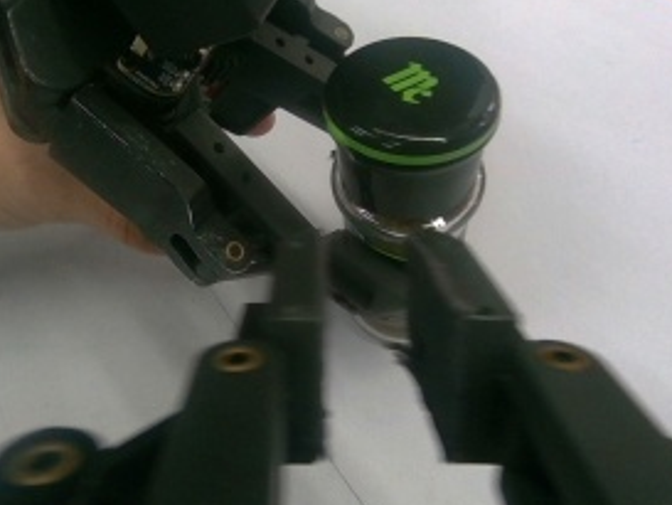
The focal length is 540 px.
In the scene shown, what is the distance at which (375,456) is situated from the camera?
0.182m

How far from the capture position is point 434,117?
0.116m

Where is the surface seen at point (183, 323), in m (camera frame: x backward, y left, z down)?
(-0.213, 0.061, 0.029)

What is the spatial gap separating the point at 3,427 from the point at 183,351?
71 mm

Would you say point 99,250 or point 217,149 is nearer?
point 217,149

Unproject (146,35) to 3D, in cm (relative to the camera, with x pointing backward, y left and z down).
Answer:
(-10.6, 3.8, -4.4)

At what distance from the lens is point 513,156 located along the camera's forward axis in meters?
0.245

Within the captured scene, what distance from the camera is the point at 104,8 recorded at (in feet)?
0.361

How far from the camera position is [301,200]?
24.2 cm

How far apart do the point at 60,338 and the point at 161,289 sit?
44 millimetres

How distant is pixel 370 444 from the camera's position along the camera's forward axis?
184 millimetres

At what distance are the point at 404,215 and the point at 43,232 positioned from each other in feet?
0.614

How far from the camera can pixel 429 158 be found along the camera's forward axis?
0.374 feet

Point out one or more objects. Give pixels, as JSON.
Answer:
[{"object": "small glass jar", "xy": [409, 102]}]

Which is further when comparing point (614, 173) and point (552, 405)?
point (614, 173)

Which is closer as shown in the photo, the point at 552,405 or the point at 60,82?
the point at 552,405

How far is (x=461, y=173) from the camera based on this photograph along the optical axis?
4.78 inches

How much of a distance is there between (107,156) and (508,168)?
0.590 feet
